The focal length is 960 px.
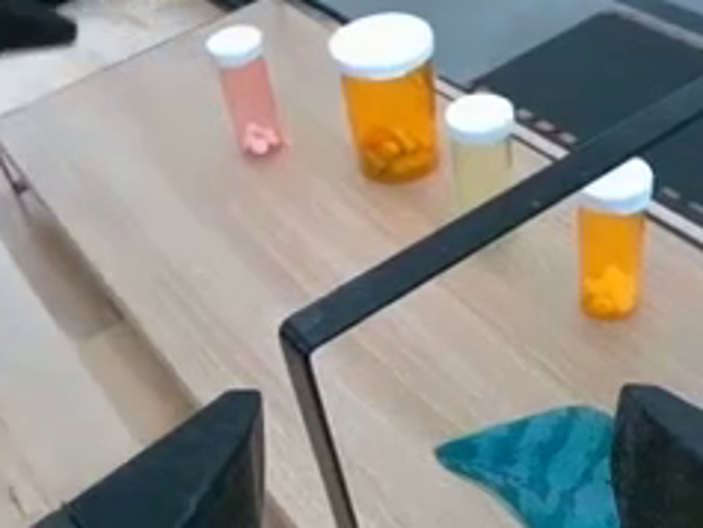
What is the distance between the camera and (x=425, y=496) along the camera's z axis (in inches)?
12.37

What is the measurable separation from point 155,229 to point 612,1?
218.5 cm

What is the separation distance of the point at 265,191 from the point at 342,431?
153 millimetres

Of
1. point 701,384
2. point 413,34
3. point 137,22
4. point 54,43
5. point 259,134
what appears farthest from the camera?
point 137,22

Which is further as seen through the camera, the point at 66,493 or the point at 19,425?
the point at 19,425

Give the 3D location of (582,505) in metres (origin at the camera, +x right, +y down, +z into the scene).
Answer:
(0.034, 0.036, 0.141)

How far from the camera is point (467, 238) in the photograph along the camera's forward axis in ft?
0.69

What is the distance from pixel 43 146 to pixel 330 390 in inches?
10.08

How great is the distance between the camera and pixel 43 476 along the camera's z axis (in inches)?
16.02

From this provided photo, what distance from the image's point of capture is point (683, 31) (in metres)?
2.23

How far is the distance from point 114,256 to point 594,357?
22.1 cm

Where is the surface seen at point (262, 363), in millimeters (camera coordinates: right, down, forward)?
(-35, 39, 373)

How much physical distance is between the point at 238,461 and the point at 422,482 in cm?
24.1

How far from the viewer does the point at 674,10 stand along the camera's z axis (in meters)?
2.32

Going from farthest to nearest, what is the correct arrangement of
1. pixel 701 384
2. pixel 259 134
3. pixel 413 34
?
pixel 259 134 → pixel 413 34 → pixel 701 384

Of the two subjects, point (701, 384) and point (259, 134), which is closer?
point (701, 384)

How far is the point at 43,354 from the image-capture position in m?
0.46

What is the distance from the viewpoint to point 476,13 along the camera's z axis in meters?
2.45

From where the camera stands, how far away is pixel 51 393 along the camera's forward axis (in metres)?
0.44

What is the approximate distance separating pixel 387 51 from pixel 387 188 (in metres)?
0.07

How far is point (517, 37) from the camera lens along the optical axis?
2.31m

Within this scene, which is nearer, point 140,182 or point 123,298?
point 123,298

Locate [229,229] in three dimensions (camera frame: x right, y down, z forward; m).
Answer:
(-0.056, -0.016, 0.438)
